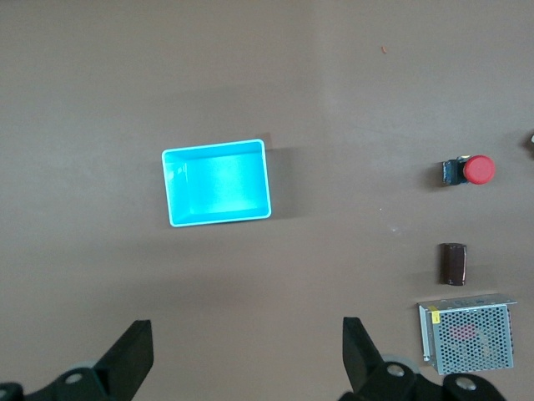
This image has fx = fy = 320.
**Question:** Hey, how wide's the red button?
**Answer:** 4.0 centimeters

**Question:** How far is it from the teal bin at (215, 183) over to the red button at (479, 169)?
**Answer:** 37.6 centimeters

**Question:** Is the teal bin nearer to the camera than the red button, or the other way round?
**Answer:** The red button

